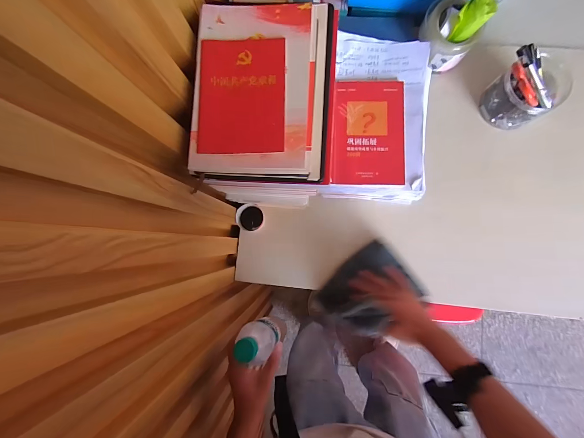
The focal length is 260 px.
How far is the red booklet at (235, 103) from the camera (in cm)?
31.3
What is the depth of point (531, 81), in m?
0.477
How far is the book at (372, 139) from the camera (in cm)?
50.9
